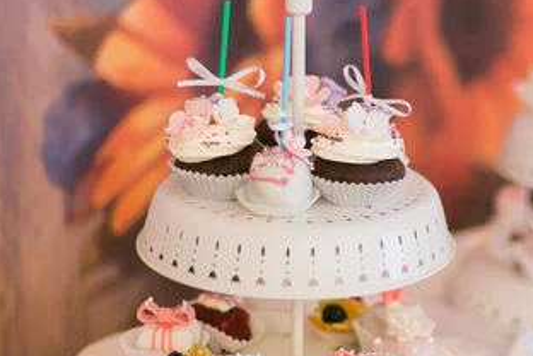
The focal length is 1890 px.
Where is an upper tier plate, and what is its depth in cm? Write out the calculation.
Position in the image: (294, 243)
Opposite edges: (137, 247), (451, 243)
Apparent span = √((451 − 137)² + (247 − 243)²) = 314 px
Real span ≈ 21.3 cm
Distance = focal length × real span ÷ apparent span = 1890 × 21.3 ÷ 314 = 128.2 cm
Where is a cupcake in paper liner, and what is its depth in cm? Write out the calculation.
Position in the image: (363, 149)
Opposite edges: (352, 206), (356, 67)
Apparent span = √((356 − 352)² + (206 − 67)²) = 139 px
Real span ≈ 9.5 cm
Distance = focal length × real span ÷ apparent span = 1890 × 9.5 ÷ 139 = 129.2 cm
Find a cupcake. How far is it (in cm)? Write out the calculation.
Position in the image: (212, 146)
Opposite edges: (205, 98), (221, 201)
Apparent span = √((221 − 205)² + (201 − 98)²) = 104 px
Real span ≈ 7.2 cm
Distance = focal length × real span ÷ apparent span = 1890 × 7.2 ÷ 104 = 130.8 cm
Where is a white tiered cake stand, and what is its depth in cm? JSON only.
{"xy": [294, 276], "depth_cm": 126.1}
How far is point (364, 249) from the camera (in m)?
1.277
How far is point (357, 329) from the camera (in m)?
1.418
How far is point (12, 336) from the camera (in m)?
1.550
